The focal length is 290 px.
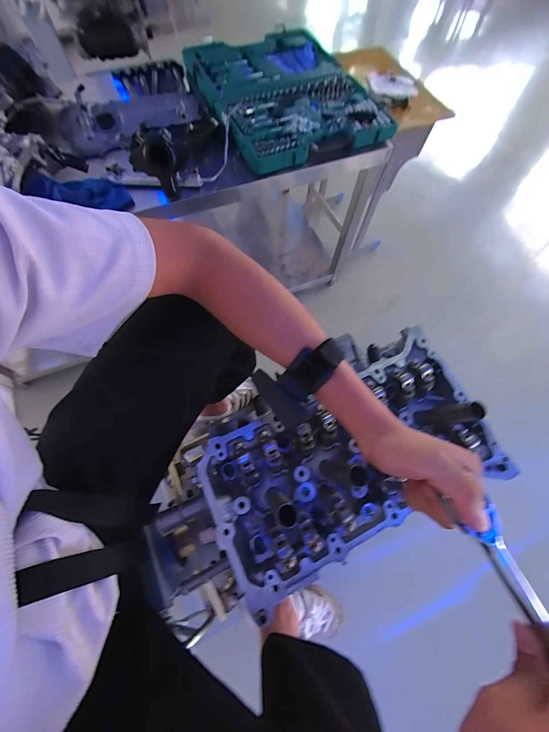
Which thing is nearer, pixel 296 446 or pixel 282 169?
pixel 296 446

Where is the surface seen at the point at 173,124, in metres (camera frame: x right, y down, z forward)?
(-0.334, -0.794, 0.961)

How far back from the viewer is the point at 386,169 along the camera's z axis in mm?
1250

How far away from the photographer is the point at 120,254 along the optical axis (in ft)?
0.742

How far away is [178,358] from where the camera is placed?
406 millimetres

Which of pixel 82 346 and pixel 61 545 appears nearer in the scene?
pixel 82 346

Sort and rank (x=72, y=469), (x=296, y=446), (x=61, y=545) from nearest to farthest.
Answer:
(x=61, y=545) → (x=72, y=469) → (x=296, y=446)

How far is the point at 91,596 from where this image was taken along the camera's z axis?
0.314 meters

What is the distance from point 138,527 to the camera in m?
0.407

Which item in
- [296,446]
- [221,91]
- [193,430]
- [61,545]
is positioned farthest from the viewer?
[221,91]

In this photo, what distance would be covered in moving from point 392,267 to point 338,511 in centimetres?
176.0

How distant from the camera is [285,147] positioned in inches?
35.98

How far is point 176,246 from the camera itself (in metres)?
0.266

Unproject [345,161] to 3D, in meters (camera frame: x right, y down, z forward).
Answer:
(0.248, -0.713, 1.018)

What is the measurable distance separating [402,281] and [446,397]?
1550 millimetres

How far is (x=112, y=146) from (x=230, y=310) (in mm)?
1100

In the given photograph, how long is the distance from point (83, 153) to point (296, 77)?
0.760 metres

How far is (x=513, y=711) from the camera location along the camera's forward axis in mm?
161

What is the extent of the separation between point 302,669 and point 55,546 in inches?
13.87

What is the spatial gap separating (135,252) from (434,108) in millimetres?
1368

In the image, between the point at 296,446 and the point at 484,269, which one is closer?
the point at 296,446

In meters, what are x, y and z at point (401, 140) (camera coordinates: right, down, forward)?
(0.488, -0.863, 1.119)

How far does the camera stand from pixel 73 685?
0.280 m
